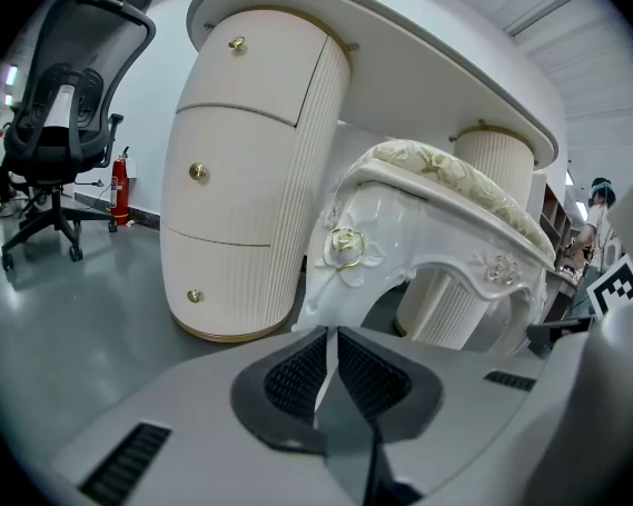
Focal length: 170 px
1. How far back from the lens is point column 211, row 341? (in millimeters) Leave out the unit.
359
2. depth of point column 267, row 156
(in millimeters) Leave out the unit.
277
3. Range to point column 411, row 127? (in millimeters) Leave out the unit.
456
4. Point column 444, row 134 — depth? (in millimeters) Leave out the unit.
418
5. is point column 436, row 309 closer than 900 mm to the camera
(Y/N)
Y
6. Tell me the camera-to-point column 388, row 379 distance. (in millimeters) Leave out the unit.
64
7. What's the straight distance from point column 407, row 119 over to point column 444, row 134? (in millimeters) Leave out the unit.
150
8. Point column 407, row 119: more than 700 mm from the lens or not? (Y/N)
N
